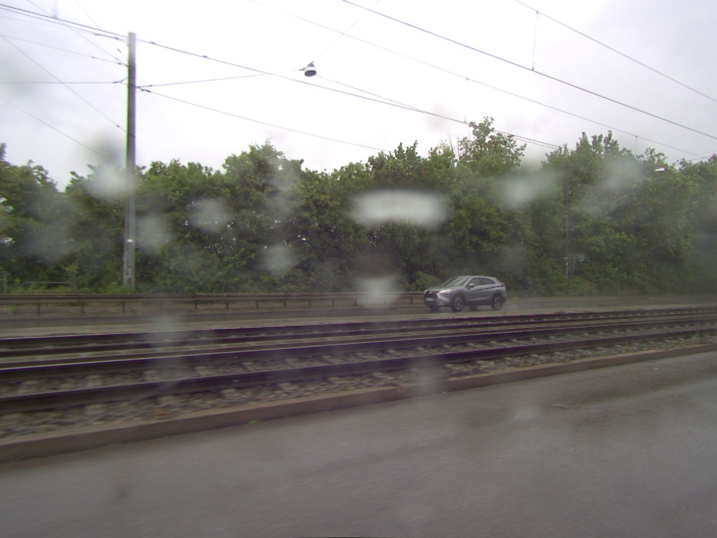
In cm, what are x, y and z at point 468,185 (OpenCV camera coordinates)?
(908, -662, 3656)

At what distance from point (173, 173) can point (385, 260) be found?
13921mm

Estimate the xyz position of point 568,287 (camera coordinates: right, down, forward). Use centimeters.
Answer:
(1911, 164, 4067)

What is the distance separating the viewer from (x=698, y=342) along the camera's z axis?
9317mm

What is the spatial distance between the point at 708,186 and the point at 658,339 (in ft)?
179

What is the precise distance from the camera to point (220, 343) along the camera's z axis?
8.03 metres

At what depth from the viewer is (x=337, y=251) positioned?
85.4 ft

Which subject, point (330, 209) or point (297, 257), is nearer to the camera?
point (297, 257)

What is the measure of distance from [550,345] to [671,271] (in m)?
54.1

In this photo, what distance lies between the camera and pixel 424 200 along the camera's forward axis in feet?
103

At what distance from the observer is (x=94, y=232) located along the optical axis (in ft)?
71.5

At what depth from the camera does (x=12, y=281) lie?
66.4ft

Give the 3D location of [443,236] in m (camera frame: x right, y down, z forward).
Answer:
(6.20, -2.33, 32.38)

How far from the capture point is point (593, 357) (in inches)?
295

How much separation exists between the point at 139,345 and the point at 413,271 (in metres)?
24.7

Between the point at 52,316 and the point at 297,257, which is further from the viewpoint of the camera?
the point at 297,257

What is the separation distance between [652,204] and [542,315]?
40.9 metres

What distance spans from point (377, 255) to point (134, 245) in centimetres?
1443

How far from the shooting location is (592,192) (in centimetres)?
5167

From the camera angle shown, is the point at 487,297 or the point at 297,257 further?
the point at 297,257

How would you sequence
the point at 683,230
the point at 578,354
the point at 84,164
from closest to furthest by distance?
the point at 578,354 < the point at 84,164 < the point at 683,230

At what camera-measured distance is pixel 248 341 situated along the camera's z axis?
8346 millimetres

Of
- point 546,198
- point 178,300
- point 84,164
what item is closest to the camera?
point 178,300
